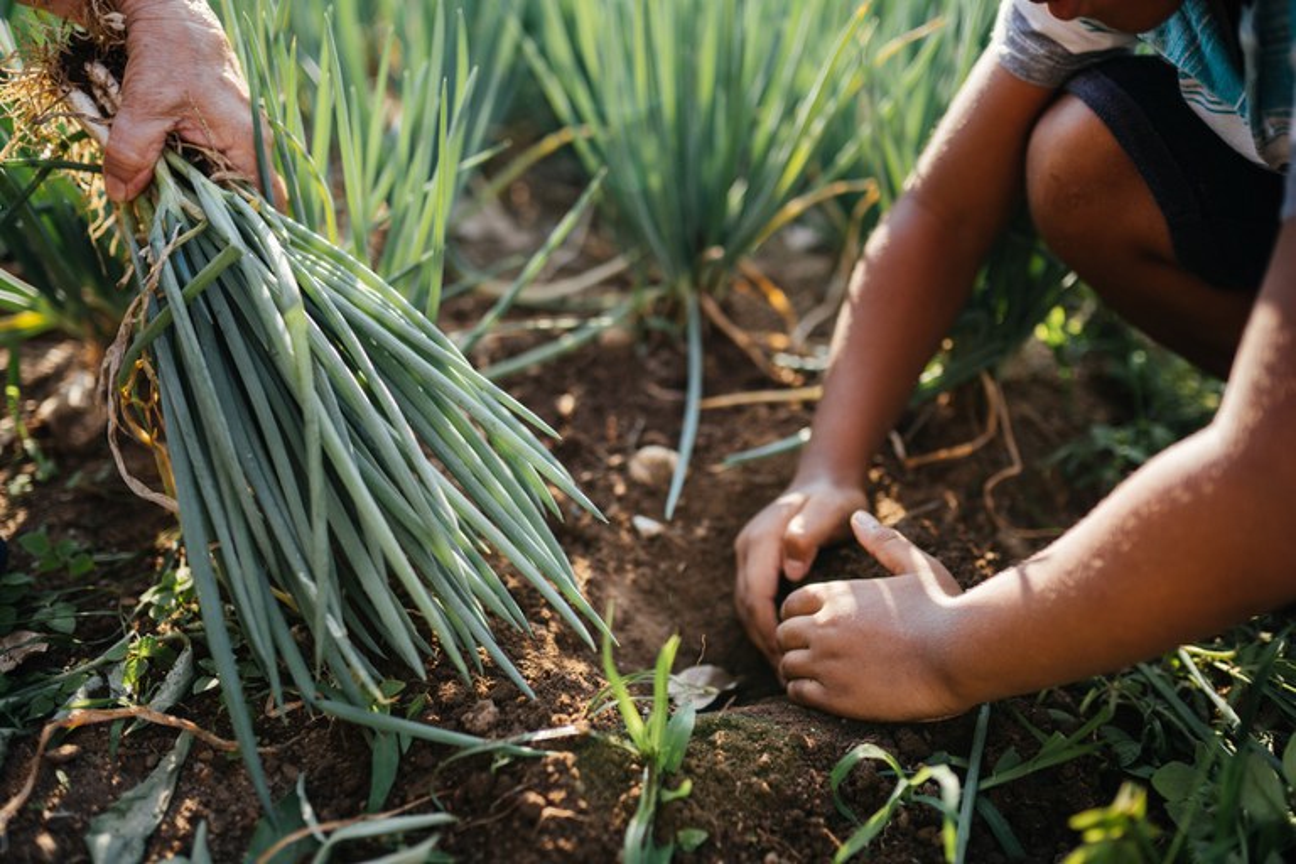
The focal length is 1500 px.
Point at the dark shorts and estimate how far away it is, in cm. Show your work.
Position in the image: (1188, 171)
Edge pixels: (1104, 61), (1263, 277)
Apparent size = sqrt((1263 - 1104)^2 + (277 - 61)^2) = 268 px
Actual size: about 14.7 cm
Depth = focal length * actual size / apparent size = 1500 * 14.7 / 268 = 82.3 cm
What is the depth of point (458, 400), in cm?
74.6
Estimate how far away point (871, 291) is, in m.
0.913
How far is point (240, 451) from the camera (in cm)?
71.8
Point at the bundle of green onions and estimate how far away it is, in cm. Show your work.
Position in the image: (323, 454)
Edge pixels: (90, 70), (464, 743)
Apparent size = sqrt((464 - 90)^2 + (743 - 70)^2) = 770 px
Actual size: about 37.7 cm
Depth = focal length * actual size / apparent size = 1500 * 37.7 / 770 = 73.4 cm
